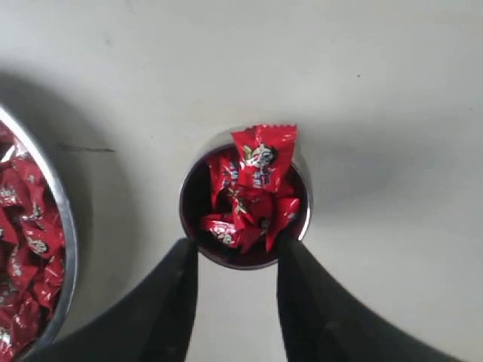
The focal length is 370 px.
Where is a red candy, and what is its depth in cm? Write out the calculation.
Position in the image: (266, 147)
Opposite edges: (240, 159), (291, 159)
Span in pixels = 291 - 240 = 51 px
Physical span ~ 2.3 cm
Depth = focal length * physical span / span in pixels = 370 * 2.3 / 51 = 16.7 cm
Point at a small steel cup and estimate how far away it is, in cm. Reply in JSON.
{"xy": [195, 201], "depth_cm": 19.4}
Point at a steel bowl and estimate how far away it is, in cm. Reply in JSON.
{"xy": [19, 130], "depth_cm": 22.9}
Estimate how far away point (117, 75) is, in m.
0.26
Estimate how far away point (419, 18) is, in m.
0.23
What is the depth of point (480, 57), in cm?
23.2
